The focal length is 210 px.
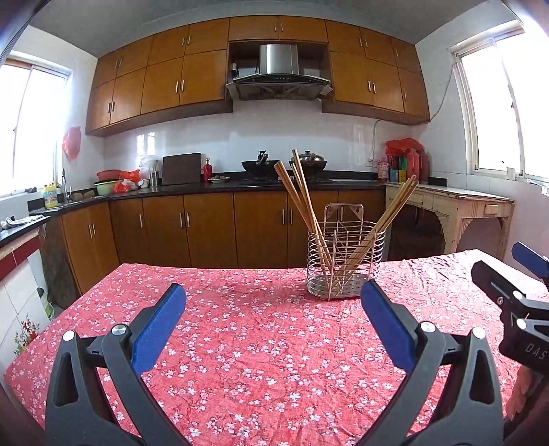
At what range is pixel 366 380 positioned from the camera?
18.6 cm

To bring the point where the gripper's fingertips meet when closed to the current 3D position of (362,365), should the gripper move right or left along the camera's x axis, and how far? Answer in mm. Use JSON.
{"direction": "right", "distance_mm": 115}

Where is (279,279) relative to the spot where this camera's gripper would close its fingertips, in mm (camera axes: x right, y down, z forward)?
(12, 90, 323)

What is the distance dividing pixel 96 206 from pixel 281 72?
1912mm

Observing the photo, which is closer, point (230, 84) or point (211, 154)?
point (230, 84)

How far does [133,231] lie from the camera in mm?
1489

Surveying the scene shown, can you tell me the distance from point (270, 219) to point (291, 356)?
129.3 centimetres

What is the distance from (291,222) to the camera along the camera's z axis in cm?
153.2

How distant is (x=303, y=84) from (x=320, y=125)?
535 millimetres

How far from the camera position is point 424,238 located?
117.1 centimetres

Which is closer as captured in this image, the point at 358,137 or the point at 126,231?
the point at 126,231

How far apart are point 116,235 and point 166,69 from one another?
5.157 ft

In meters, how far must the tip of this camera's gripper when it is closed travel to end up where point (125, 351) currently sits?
0.096

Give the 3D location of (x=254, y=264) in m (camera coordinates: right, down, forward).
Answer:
(-0.152, 0.321, 1.604)

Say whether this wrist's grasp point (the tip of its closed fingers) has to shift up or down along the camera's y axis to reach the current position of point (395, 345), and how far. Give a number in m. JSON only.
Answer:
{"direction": "down", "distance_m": 0.017}

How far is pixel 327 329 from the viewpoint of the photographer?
291 millimetres

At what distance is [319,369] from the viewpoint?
21.6 cm

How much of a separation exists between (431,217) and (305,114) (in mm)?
1511

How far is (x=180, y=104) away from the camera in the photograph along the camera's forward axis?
146.1 cm

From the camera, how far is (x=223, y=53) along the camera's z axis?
136.4 centimetres

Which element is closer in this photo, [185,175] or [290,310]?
[290,310]

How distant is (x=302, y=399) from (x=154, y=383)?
0.583ft

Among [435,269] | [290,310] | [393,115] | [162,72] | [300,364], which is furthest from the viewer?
[393,115]

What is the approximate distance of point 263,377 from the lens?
0.675ft

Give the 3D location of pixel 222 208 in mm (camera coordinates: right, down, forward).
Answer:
(-369, -106, 1481)

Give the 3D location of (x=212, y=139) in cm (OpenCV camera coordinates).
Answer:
(-60.6, -81.6, 190.8)

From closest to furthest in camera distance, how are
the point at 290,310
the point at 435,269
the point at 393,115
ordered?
1. the point at 290,310
2. the point at 435,269
3. the point at 393,115
